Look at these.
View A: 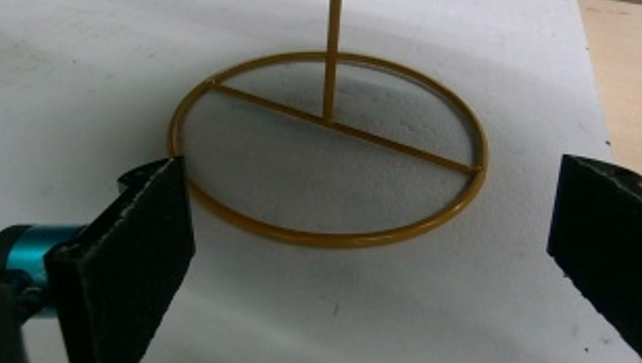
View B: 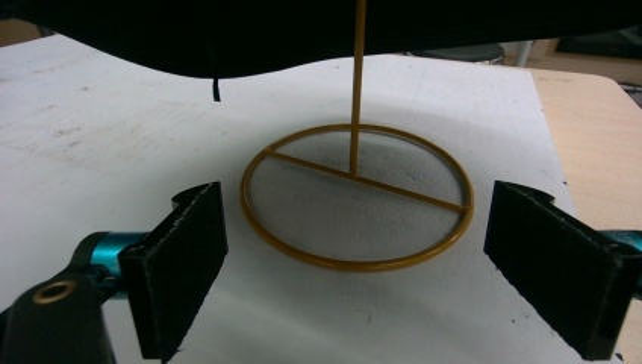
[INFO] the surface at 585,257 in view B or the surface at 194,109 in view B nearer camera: The surface at 585,257 in view B.
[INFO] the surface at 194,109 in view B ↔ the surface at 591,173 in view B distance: 362 mm.
